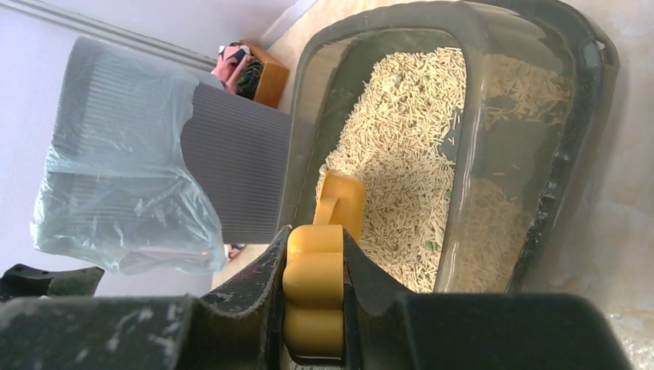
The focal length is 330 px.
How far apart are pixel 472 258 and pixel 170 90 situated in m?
0.35

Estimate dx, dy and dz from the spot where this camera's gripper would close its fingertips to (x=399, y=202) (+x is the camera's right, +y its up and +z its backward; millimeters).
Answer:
(70, 7, -154)

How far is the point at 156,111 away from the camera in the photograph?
0.35 meters

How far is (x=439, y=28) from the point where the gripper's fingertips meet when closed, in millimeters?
118

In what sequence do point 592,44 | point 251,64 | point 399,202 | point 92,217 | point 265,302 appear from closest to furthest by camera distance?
point 265,302
point 592,44
point 399,202
point 92,217
point 251,64

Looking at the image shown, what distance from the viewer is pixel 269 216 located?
1.505 ft

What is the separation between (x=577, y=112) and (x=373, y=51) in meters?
0.21

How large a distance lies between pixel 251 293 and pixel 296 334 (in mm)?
21

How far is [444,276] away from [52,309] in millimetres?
149

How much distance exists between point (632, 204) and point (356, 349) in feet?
0.64

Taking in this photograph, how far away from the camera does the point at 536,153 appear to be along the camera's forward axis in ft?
0.48

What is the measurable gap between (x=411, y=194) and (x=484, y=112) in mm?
156

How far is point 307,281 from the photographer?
3.75 inches

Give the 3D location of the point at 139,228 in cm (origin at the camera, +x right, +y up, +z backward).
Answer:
(-20.4, -4.5, -36.0)

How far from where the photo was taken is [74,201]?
0.32m

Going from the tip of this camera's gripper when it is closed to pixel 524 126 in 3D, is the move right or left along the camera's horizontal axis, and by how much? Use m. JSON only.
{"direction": "right", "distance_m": 0.089}

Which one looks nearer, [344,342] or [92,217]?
[344,342]

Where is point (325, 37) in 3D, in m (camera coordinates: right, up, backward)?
(-0.002, 0.124, -0.276)

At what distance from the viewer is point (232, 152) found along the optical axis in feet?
1.34

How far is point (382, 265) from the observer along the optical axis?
11.84 inches

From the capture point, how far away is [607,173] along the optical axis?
0.626ft

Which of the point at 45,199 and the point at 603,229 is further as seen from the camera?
the point at 45,199

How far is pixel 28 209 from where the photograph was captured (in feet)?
2.38

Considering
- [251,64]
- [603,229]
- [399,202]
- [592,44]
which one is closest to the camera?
[592,44]

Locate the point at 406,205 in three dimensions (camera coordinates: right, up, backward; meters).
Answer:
(0.070, -0.016, -0.297)

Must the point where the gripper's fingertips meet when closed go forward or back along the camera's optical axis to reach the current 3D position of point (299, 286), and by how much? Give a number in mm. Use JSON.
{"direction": "back", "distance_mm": 54}

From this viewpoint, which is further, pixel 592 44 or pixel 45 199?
pixel 45 199
